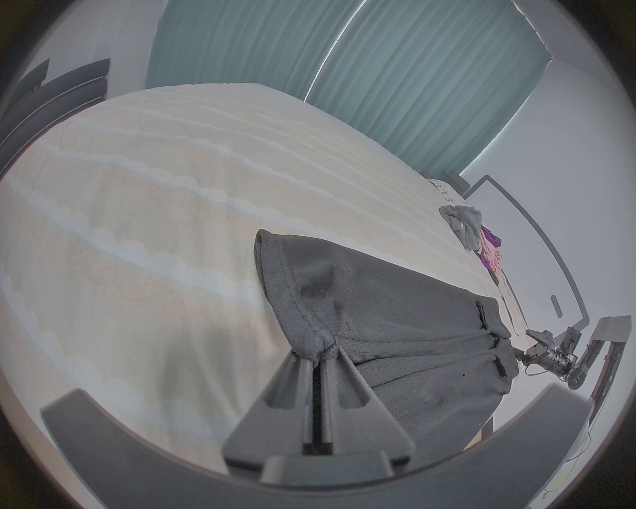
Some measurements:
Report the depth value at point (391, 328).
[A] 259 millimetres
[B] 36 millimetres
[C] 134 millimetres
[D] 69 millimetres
C
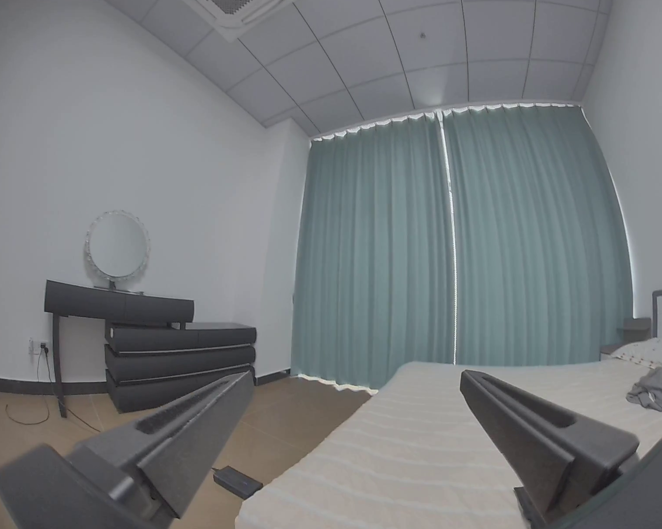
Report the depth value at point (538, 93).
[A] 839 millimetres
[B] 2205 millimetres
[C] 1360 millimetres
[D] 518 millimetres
C
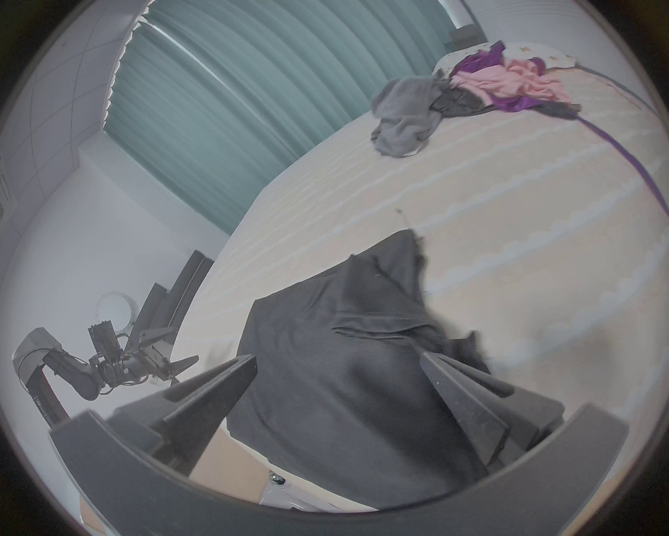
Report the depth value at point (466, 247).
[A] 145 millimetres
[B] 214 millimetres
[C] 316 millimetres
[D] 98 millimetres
A
